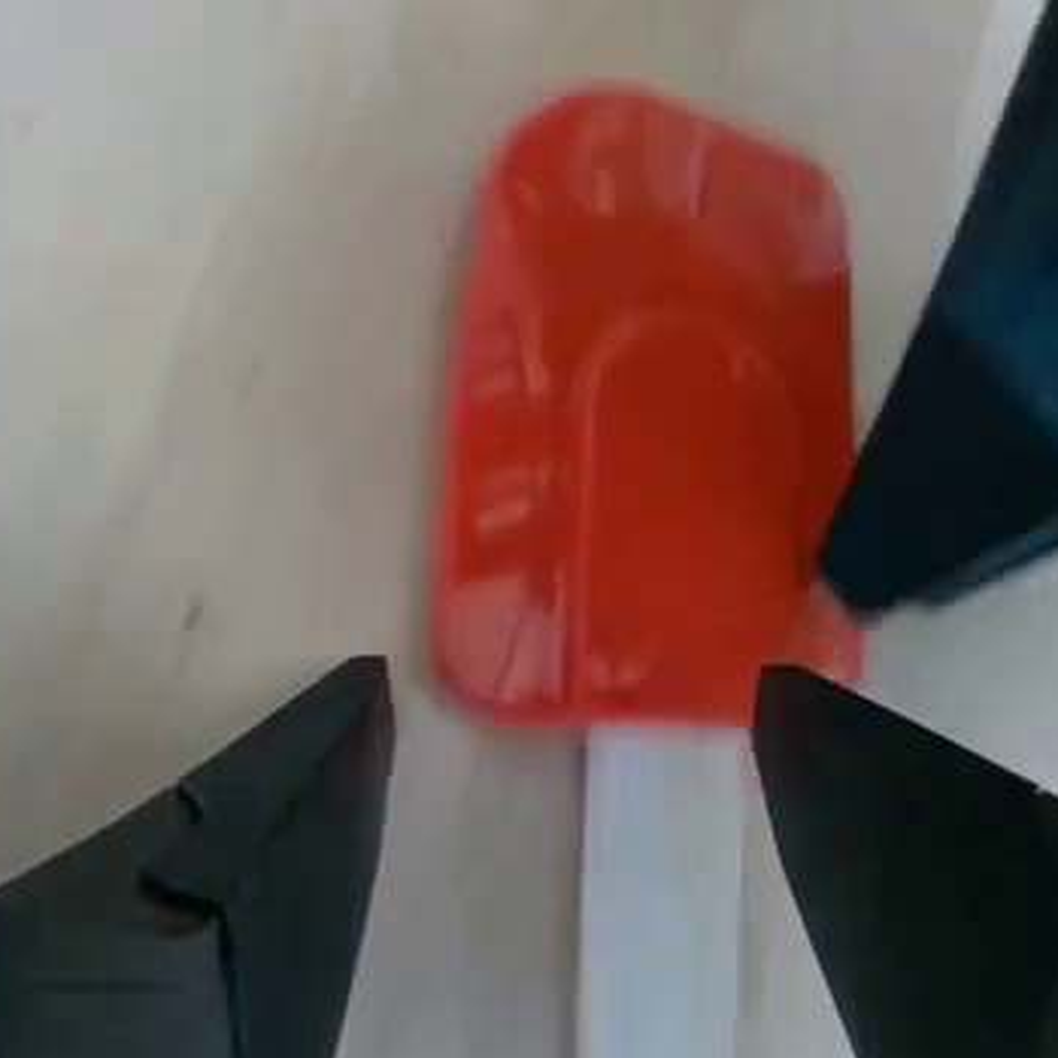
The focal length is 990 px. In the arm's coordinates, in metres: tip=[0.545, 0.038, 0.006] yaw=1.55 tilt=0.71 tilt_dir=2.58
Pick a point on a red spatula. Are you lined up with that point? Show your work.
Red spatula: pixel (653, 410)
Spot straight below the gripper: (538, 717)
Gap right in the picture ≈ 0.015 m
Gap up in the picture ≈ 0.040 m
Picture right, in the arm's axes = (cos(yaw), sin(yaw)) = (cos(1.55), sin(1.55)) = (0.021, 1.000)
Picture up, in the arm's axes = (-sin(yaw), cos(yaw)) = (-1.000, 0.021)
Move = gap right × picture right + gap up × picture up = 0.015 × (0.021, 1.000) + 0.040 × (-1.000, 0.021) = (-0.040, 0.016) m
Goal = tip + move = (0.545, 0.038) + (-0.040, 0.016) = (0.505, 0.054) m
Distance to move = √((-0.040)² + 0.016²) = 0.043 m
Lined up (within 0.02 m)? 0.043 ≥ 0.02, so no
